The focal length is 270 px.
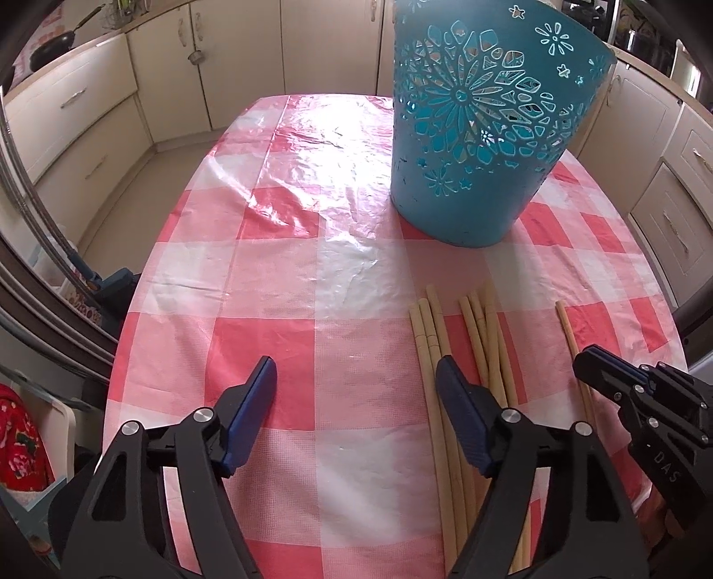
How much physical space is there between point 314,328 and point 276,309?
23 mm

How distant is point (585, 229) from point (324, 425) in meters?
0.293

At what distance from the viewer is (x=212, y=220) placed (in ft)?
0.573

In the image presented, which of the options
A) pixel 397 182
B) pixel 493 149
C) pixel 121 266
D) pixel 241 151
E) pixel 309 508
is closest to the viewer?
pixel 309 508

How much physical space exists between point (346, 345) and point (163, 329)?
104mm

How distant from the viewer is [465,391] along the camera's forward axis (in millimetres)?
89

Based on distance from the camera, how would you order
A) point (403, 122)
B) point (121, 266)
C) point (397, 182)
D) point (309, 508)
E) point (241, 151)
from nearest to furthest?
1. point (309, 508)
2. point (403, 122)
3. point (397, 182)
4. point (241, 151)
5. point (121, 266)

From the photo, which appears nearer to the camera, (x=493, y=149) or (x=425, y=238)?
(x=493, y=149)

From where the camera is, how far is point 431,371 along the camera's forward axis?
0.127 meters

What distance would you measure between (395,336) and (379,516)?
8.9cm

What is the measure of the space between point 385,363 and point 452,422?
1.75 inches

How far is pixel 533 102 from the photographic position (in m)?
0.078

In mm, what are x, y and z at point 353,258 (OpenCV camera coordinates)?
(0, -18, 163)

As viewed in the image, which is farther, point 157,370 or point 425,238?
point 425,238

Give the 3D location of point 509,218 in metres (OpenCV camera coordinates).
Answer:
(0.100, -0.045, 0.153)

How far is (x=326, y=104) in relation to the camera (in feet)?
0.960

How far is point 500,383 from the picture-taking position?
0.394 feet

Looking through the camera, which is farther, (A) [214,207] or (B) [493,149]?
(A) [214,207]

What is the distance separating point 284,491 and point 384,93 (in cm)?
120.2

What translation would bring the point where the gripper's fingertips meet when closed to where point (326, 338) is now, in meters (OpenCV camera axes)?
(-0.013, -0.010, 0.004)

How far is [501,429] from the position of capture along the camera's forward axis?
67mm

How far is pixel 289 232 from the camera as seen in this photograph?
0.172m

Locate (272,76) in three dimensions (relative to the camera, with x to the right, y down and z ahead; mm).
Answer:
(-327, -849, 819)

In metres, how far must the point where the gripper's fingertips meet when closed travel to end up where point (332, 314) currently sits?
0.027

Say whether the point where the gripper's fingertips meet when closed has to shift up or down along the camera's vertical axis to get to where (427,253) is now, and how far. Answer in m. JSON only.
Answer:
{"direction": "up", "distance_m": 0.057}

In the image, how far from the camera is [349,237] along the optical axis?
0.172m

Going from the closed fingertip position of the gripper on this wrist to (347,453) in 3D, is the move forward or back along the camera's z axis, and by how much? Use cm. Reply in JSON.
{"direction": "back", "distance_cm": 2.7}
